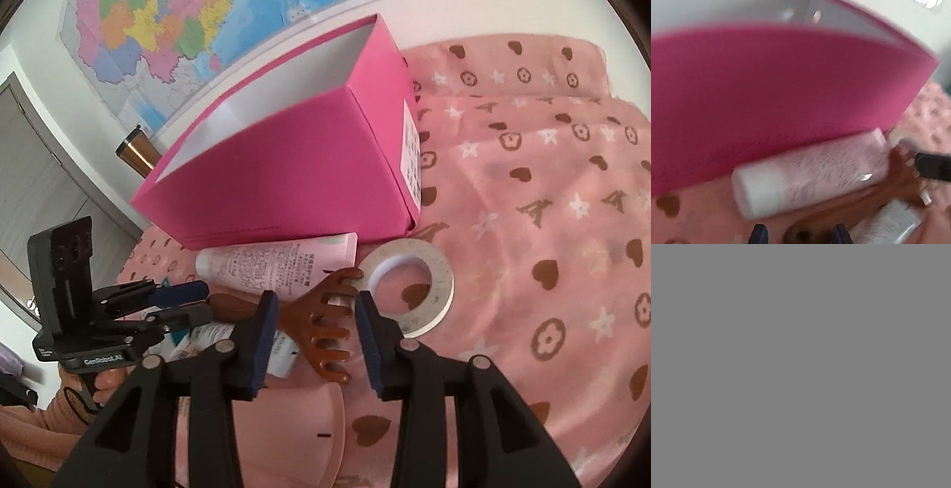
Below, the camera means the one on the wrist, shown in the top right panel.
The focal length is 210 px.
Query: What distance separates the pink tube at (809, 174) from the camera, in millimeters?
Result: 128 mm
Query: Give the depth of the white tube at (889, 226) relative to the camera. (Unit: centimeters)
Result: 12.4 cm
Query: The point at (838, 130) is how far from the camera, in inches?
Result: 6.7 in
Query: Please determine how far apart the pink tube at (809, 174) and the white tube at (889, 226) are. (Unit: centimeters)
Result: 6.7 cm
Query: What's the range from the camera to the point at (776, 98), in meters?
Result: 0.114 m
